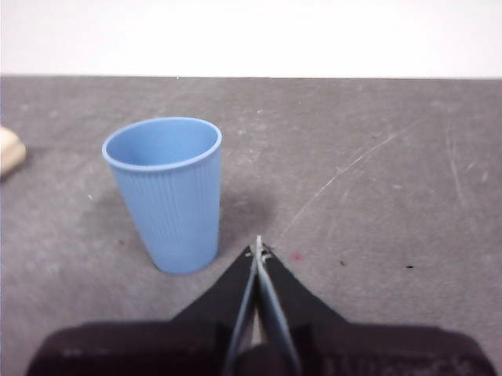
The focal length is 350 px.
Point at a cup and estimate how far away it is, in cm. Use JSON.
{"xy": [166, 192], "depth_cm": 23.1}
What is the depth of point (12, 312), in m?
0.262
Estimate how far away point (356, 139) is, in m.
0.475
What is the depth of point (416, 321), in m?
0.245
